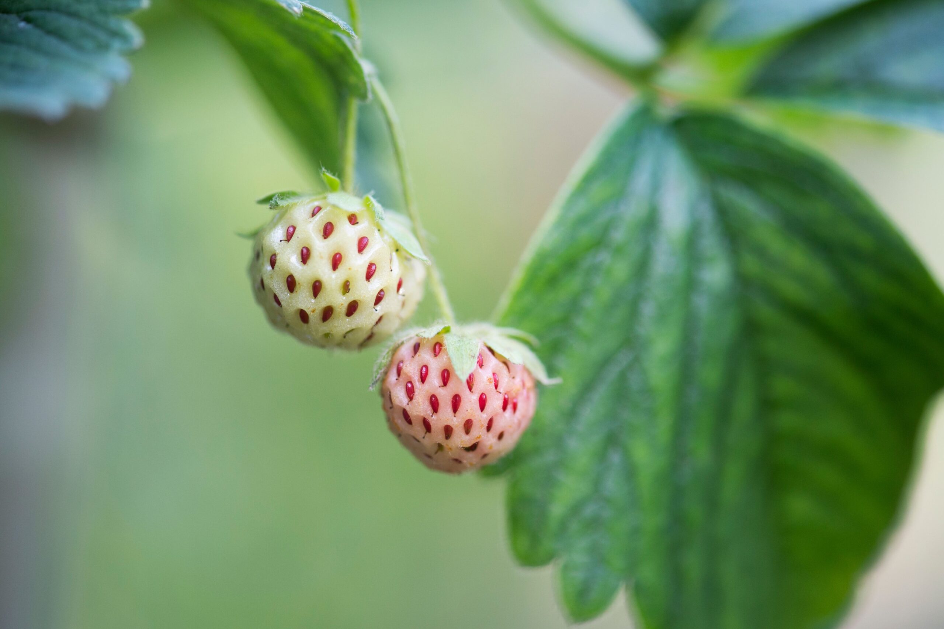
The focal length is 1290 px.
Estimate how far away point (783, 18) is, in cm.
21.1
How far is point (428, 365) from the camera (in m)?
0.161
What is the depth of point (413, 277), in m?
0.164
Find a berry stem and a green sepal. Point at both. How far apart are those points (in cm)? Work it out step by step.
Berry stem: at (410, 198), depth ≈ 16.1 cm
Green sepal: at (470, 349), depth ≈ 16.1 cm
Offset in the image plane ≈ 2.0 cm
Depth offset = 16.1 - 16.1 = 0.0 cm
Total distance = sqrt(offset in the image plane^2 + depth offset^2) = sqrt(2.0^2 + 0.0^2) = 2.0 cm
